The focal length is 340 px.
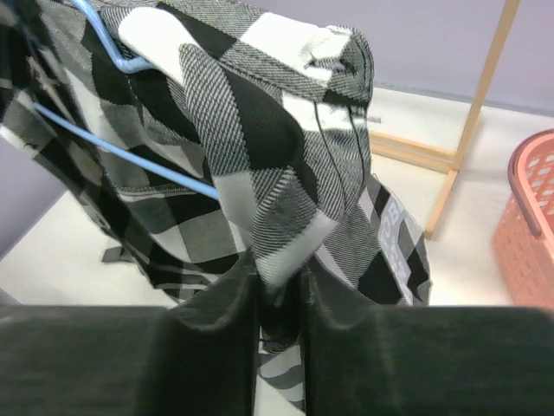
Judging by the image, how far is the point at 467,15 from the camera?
57.1 cm

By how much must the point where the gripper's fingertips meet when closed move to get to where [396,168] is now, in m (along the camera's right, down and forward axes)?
(0.203, -0.094, 0.452)

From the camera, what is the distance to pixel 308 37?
0.11 meters

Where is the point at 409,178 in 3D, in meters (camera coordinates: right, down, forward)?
(0.219, -0.059, 0.585)

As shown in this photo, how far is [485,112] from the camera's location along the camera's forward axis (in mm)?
632

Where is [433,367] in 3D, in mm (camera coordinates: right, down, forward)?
(14, 14, 31)

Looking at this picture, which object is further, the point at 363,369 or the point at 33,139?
the point at 33,139

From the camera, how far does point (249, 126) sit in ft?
0.30

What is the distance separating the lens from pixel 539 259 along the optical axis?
0.34m

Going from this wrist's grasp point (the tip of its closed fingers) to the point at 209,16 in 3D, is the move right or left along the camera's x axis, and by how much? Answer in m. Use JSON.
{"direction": "left", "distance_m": 0.024}

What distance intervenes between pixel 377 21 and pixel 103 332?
2.489ft

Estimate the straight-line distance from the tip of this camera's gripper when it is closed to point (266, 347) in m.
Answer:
0.04

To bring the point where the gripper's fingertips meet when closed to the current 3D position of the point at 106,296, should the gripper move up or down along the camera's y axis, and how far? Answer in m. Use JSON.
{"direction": "down", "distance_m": 0.128}

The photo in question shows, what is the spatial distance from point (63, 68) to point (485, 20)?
650mm

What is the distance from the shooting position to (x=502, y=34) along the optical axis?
0.36 m

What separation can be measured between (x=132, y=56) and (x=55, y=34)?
0.07 m

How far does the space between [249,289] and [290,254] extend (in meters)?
0.02

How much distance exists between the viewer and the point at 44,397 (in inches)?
1.16

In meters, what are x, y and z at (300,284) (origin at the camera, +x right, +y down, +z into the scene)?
(0.005, 0.022, 0.102)

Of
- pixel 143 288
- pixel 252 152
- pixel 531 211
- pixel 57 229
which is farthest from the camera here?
pixel 57 229

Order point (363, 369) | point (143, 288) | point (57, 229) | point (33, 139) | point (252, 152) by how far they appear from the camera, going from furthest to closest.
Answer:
1. point (57, 229)
2. point (143, 288)
3. point (33, 139)
4. point (252, 152)
5. point (363, 369)

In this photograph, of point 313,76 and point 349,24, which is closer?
point 313,76

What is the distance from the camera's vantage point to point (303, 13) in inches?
28.28

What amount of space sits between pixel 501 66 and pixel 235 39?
675mm

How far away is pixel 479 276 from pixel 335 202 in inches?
18.27

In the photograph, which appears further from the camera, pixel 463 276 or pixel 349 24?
pixel 349 24

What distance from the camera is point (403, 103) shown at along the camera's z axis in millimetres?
688
